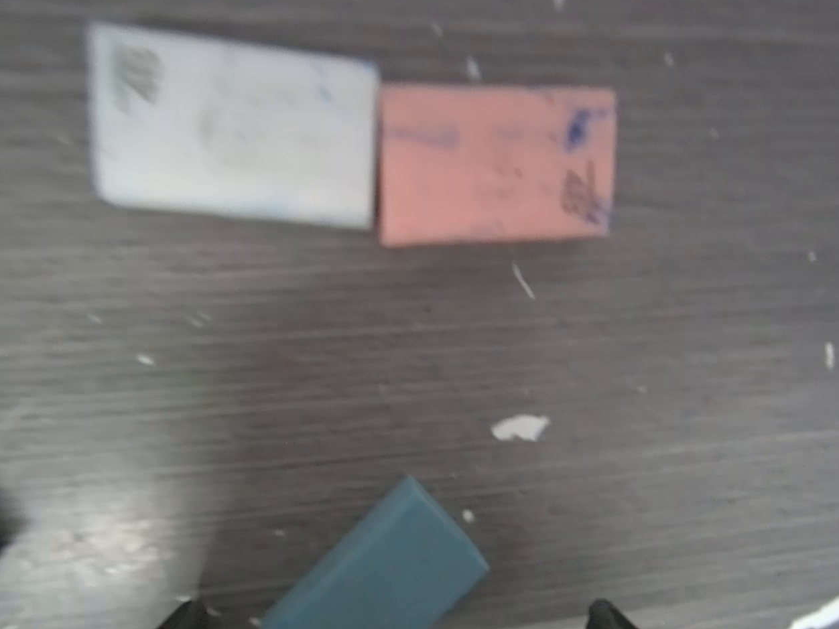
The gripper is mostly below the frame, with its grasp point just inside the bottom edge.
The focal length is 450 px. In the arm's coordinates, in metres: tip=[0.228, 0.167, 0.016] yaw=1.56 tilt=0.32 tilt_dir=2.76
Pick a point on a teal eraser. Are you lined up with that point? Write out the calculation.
Teal eraser: at (372, 593)
Going straight down, the gripper lands at: (412, 620)
Offset right in the picture ≈ -0.008 m
Offset up in the picture ≈ 0.009 m
Picture right, in the arm's axes = (cos(yaw), sin(yaw)) = (cos(1.56), sin(1.56)) = (0.011, 1.000)
Picture up, in the arm's axes = (-sin(yaw), cos(yaw)) = (-1.000, 0.011)
Move = offset right · picture right + offset up · picture up = -0.008 · (0.011, 1.000) + 0.009 · (-1.000, 0.011) = (-0.009, -0.008) m
Target = tip + move = (0.228, 0.167) + (-0.009, -0.008) = (0.219, 0.159) m
Length of the move = √((-0.009)² + (-0.008)²) = 0.012 m
Lined up (within 0.02 m)? 0.012 < 0.02, so yes
